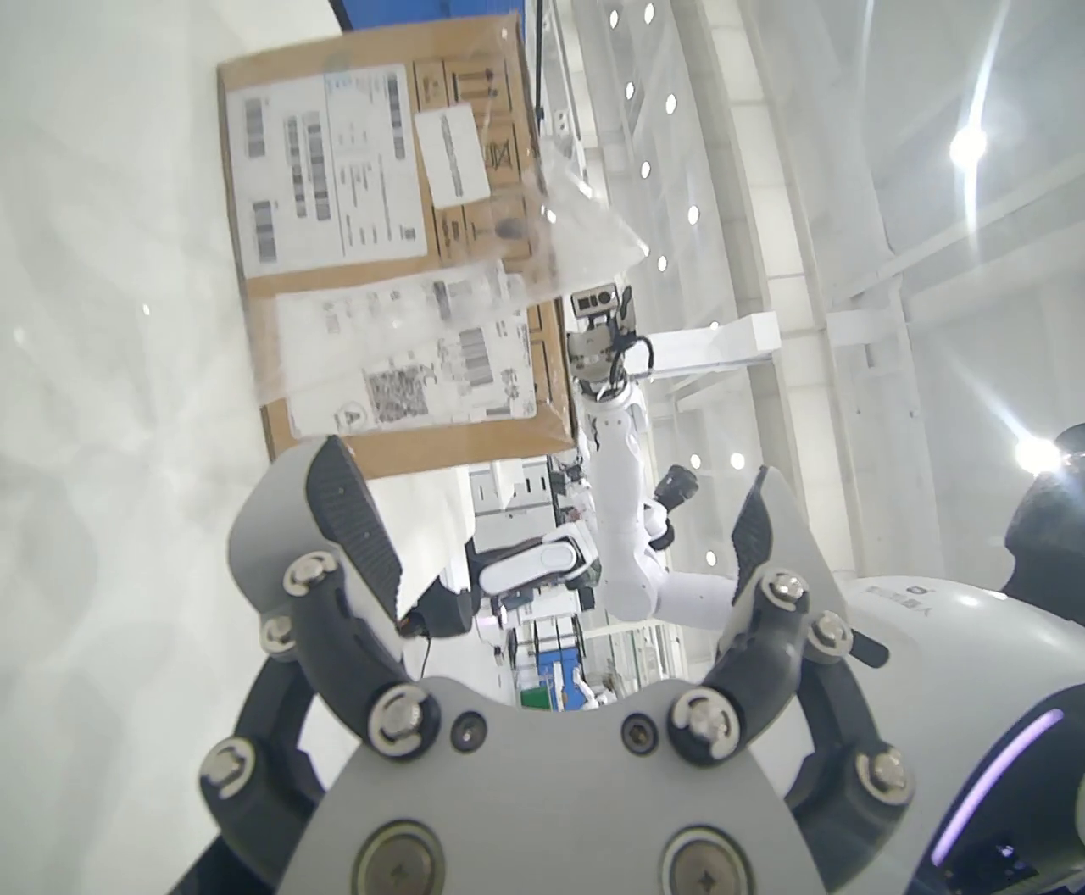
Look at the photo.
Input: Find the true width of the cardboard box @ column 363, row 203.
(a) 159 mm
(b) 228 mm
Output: a
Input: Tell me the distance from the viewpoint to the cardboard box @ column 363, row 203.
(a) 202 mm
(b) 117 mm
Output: a
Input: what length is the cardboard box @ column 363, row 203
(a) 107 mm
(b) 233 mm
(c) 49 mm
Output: b
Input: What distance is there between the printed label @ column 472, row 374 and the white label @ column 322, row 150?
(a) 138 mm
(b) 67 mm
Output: a
